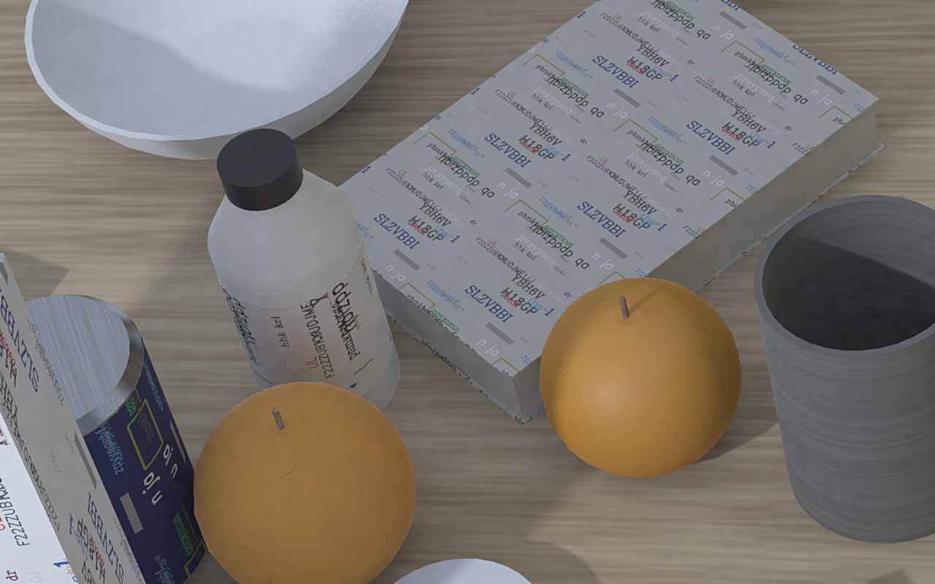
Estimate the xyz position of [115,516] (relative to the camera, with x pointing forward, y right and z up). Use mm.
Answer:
(1115, -118, -75)

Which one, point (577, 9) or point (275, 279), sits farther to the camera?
point (577, 9)

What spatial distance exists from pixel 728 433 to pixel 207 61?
1.065 ft

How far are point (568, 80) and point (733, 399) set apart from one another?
196 millimetres

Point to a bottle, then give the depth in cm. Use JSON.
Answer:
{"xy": [298, 273], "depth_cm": 124.0}

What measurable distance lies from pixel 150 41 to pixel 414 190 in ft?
0.601

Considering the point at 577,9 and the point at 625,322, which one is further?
the point at 577,9

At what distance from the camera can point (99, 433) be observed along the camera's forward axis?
1.189m

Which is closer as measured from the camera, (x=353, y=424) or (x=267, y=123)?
(x=353, y=424)

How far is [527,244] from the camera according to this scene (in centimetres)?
131.4

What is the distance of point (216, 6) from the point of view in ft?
4.849

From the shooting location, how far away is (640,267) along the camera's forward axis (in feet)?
4.246

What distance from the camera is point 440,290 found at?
1.306 m

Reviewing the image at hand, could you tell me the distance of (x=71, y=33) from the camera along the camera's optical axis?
144.5 cm

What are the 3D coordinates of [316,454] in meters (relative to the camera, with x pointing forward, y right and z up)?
(1.202, -0.054, -0.059)

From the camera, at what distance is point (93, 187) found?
1.424 m

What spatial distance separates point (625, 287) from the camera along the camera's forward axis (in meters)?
1.236

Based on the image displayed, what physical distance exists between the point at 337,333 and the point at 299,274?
0.037 m
